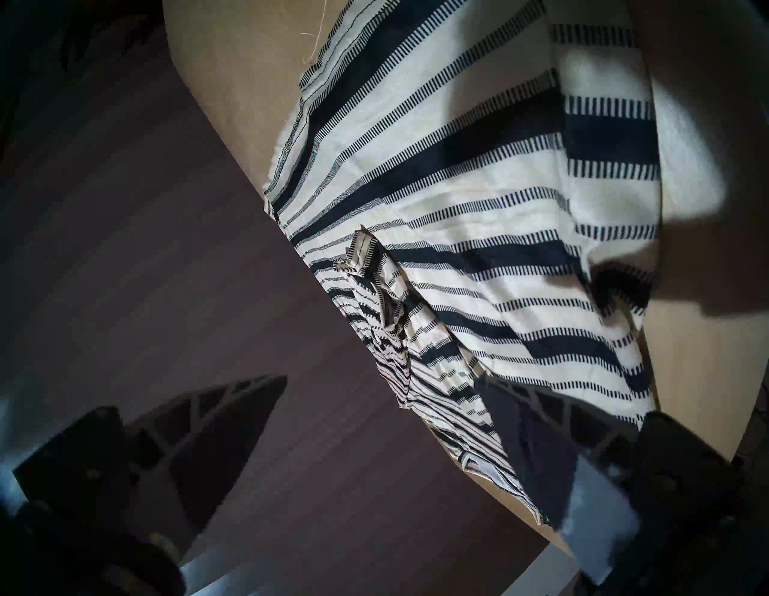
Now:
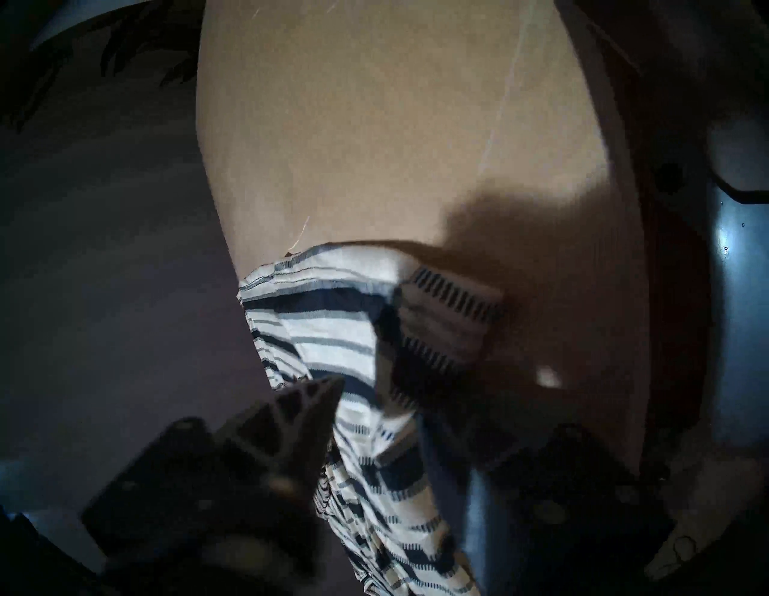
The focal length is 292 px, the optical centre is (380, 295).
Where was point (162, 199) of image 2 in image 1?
[162, 158]
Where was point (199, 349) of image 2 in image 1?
[247, 292]
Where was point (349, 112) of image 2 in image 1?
out of view
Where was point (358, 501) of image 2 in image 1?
[451, 339]
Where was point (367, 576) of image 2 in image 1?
[462, 452]
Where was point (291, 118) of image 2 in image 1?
out of view
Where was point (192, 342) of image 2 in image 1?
[238, 288]
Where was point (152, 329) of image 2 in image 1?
[196, 286]
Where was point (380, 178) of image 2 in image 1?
out of view
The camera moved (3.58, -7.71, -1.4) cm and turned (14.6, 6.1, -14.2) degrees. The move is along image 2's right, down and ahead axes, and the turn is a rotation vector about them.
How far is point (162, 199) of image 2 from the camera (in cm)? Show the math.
In image 1: (162, 158)
Lens distortion: too large to triangulate
Depth ≈ 85.4 cm
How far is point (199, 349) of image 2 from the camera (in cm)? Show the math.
In image 1: (247, 292)
Lens distortion: too large to triangulate
Depth ≈ 94.5 cm
